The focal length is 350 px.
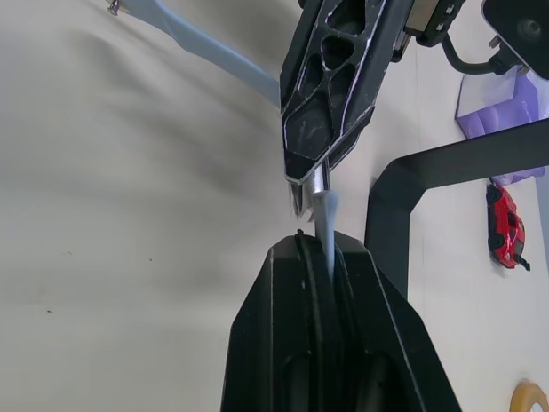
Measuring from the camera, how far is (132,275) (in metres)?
0.130

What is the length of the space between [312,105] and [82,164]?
8.8 centimetres

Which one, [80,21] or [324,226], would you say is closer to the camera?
[324,226]

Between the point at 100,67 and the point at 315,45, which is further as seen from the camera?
the point at 100,67

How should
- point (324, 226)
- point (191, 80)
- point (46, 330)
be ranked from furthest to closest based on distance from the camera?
point (191, 80), point (46, 330), point (324, 226)

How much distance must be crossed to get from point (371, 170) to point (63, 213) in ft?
0.663

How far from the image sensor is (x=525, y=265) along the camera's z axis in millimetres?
386

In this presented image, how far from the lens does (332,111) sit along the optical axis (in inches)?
3.51

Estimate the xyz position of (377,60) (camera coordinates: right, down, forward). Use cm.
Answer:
(2.7, -3.7, 8.8)

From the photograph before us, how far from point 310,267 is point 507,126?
1.254 ft

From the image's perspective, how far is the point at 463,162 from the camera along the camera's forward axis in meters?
0.226

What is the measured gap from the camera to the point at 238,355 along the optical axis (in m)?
0.061

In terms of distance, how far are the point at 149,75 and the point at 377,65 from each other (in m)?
0.102

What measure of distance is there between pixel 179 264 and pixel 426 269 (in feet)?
0.726

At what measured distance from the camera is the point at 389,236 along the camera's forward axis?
249 millimetres

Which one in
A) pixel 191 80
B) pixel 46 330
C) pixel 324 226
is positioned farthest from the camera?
pixel 191 80

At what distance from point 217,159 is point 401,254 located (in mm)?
163

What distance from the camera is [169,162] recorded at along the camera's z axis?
14.8cm

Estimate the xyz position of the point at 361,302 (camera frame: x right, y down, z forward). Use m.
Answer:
(0.016, 0.018, 0.064)

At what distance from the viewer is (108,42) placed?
0.138 m

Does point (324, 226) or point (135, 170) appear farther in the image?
point (135, 170)

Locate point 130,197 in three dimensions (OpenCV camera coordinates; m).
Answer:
(-0.056, -0.003, 0.135)

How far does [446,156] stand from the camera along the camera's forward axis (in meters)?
0.227
